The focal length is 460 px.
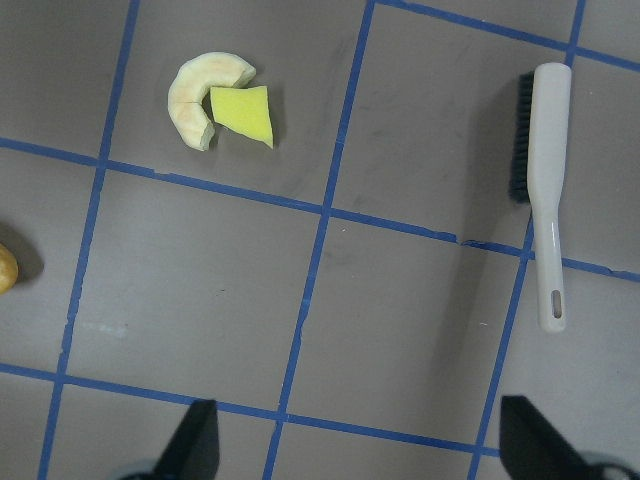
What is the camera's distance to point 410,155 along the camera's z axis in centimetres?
51.4

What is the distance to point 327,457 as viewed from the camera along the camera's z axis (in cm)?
53.3

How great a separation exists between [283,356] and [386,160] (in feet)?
0.808

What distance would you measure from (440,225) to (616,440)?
345mm

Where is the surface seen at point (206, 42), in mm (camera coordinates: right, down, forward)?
(-121, -211, 490)

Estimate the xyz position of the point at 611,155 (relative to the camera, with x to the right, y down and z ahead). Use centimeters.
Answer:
(33.4, -9.9, 53.2)

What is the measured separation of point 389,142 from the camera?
20.11 inches

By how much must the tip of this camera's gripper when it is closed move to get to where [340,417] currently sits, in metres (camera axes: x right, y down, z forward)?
(0.010, 0.143, 0.369)

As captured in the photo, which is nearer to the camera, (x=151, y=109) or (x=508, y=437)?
(x=508, y=437)

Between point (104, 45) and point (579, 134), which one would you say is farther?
point (579, 134)

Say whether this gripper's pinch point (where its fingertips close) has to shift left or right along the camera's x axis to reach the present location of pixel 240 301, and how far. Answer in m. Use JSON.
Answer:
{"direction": "left", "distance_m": 0.101}

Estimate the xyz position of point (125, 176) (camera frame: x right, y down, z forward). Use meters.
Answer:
(-0.208, -0.069, 0.492)

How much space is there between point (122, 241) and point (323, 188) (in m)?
0.223

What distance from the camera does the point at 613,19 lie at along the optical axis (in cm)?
51.9

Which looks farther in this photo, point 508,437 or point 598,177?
point 598,177

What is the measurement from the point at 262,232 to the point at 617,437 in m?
0.493

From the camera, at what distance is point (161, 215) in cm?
49.8

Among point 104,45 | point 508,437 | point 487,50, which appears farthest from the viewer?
point 487,50

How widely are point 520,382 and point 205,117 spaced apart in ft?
1.520

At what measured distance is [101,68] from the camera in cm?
48.1

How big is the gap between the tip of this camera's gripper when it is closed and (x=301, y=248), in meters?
0.357

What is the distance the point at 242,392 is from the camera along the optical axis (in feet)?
1.703

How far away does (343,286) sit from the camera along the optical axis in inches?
20.43

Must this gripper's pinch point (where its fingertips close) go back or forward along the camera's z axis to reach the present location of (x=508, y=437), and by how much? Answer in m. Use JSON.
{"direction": "back", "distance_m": 0.021}

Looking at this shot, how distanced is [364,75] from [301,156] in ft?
0.364

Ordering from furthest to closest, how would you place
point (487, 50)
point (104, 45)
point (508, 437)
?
point (487, 50) > point (104, 45) > point (508, 437)

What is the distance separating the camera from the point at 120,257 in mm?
498
